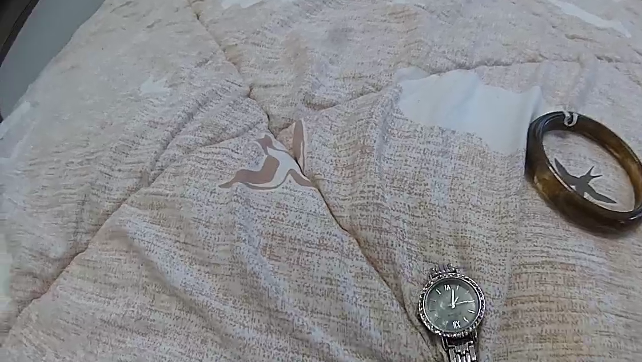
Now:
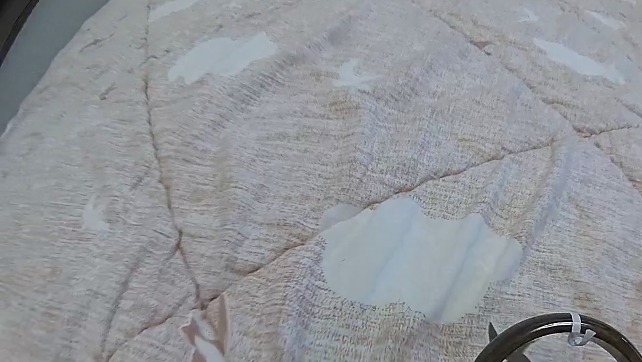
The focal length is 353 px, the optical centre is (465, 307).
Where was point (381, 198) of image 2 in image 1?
[446, 69]
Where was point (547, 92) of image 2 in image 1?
[568, 30]
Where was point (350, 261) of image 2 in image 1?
[426, 101]
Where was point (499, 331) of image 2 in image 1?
[564, 162]
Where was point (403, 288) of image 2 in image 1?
[476, 121]
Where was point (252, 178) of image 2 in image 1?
[325, 52]
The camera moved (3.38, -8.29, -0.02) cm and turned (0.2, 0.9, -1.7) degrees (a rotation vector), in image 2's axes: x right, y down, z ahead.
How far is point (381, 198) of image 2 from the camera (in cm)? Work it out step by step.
In image 1: (446, 69)
Lens distortion: too large to triangulate
Depth ≈ 17.2 cm
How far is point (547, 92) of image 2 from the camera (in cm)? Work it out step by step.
In image 1: (568, 30)
Lens distortion: too large to triangulate
Depth ≈ 26.1 cm
